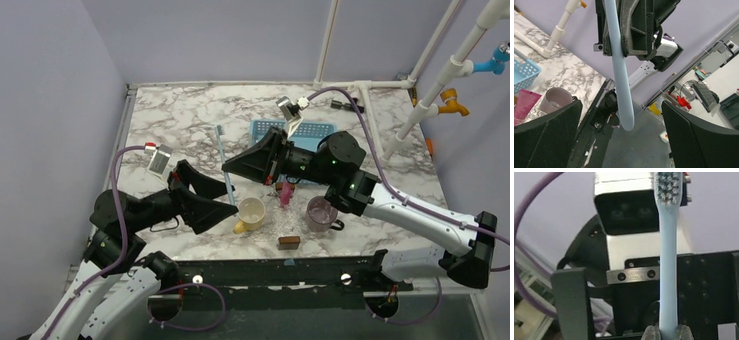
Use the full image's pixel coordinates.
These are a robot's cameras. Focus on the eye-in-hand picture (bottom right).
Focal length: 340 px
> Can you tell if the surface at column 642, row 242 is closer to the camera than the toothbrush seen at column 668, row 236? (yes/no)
no
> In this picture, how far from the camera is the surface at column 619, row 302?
I'd say 0.240 metres.
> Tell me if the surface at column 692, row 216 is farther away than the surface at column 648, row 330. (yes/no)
yes
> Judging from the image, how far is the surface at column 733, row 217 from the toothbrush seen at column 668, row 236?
Best guess: 0.511 metres.
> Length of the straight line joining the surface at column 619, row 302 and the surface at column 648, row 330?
Just about 0.106 metres.
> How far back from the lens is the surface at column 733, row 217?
Roughly 0.604 metres.
